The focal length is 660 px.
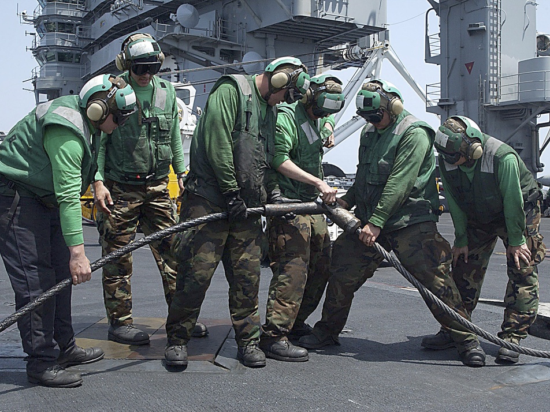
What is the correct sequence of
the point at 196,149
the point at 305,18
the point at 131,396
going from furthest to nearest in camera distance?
the point at 305,18, the point at 196,149, the point at 131,396

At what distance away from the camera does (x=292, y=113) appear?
5060mm

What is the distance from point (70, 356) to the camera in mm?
4436

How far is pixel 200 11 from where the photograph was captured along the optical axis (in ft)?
115

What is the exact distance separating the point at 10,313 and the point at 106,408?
3.21m

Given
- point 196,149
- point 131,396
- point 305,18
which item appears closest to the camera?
point 131,396

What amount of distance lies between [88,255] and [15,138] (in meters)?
8.11

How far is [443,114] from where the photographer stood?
103 feet

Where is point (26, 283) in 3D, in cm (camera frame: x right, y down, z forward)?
(-151, 47, 401)

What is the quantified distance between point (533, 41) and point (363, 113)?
94.1ft

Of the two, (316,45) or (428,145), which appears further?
(316,45)

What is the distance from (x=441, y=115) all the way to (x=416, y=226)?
28.0 meters

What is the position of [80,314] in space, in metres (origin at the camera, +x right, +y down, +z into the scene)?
(-1.86, 1.04, 6.28)

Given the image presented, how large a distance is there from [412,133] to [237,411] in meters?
2.34

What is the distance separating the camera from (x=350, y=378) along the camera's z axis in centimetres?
431

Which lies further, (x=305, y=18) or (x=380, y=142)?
(x=305, y=18)

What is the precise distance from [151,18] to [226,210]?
35095mm

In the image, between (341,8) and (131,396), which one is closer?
(131,396)

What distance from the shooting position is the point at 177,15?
31827mm

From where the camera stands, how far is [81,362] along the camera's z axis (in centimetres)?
449

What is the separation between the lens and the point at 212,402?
3.78 meters

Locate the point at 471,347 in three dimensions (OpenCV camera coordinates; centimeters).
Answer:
(141, 102, 475)

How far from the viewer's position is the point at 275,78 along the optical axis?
4.44 metres
